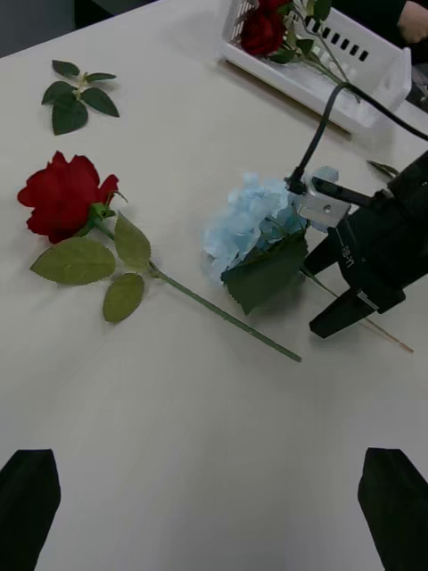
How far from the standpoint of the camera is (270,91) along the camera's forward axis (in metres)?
0.69

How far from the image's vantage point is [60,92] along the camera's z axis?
17.80 inches

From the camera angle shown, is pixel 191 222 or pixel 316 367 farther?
pixel 191 222

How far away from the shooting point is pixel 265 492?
0.28 metres

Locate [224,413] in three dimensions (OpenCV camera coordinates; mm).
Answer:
(11, 113, 307)

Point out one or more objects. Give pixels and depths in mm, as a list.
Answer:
- blue flower (254,218): 345 mm

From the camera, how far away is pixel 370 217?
0.996 feet

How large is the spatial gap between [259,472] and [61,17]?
8.592 feet

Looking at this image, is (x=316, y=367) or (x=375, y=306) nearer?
(x=375, y=306)

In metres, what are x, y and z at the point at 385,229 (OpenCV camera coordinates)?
(0.145, -0.047, 0.290)

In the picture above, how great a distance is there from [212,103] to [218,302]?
387mm

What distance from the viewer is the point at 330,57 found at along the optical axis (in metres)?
0.80

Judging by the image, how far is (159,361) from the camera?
1.026ft

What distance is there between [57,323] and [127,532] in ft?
0.55

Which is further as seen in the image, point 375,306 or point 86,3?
point 86,3

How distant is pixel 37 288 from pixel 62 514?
17.9 cm

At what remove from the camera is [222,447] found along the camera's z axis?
29.2 centimetres

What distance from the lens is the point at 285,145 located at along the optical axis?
59.2cm
